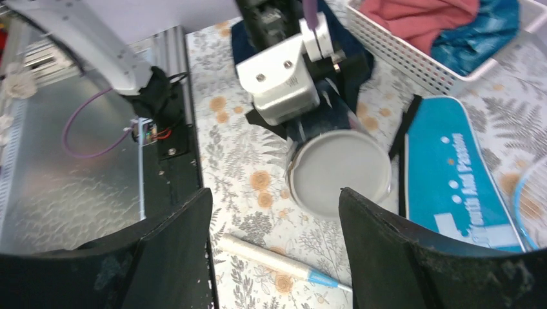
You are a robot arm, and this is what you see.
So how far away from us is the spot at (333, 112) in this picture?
0.201 meters, roughly.
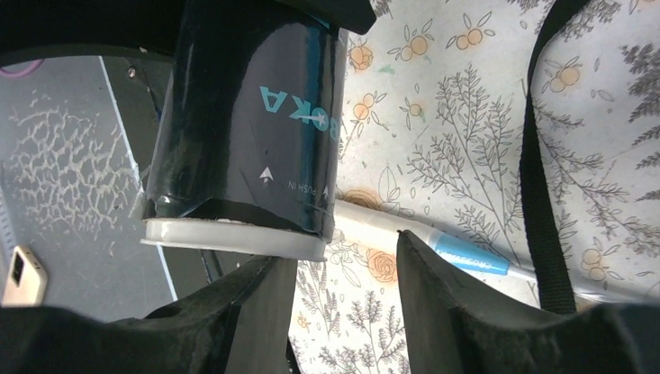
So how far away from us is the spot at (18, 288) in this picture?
0.597 meters, roughly.
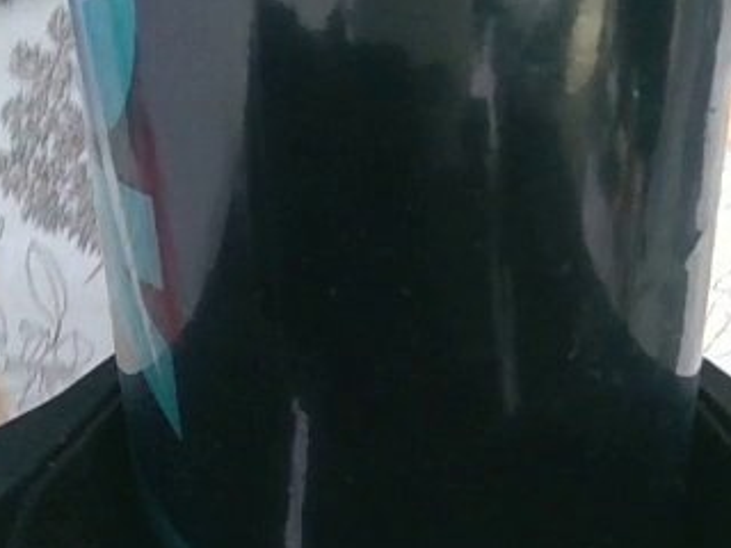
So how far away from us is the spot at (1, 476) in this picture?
0.092 meters, roughly.
